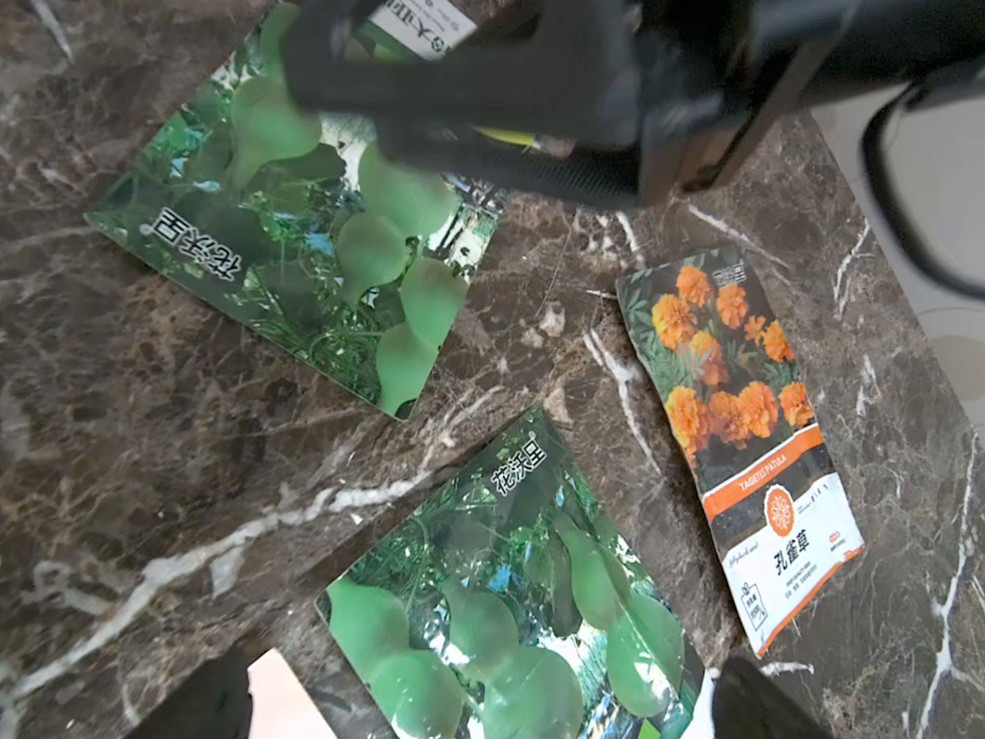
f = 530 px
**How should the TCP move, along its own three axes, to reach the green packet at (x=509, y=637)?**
right by 1.3 cm / down by 7.2 cm / forward by 7.0 cm

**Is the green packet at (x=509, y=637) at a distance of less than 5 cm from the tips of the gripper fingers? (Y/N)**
N

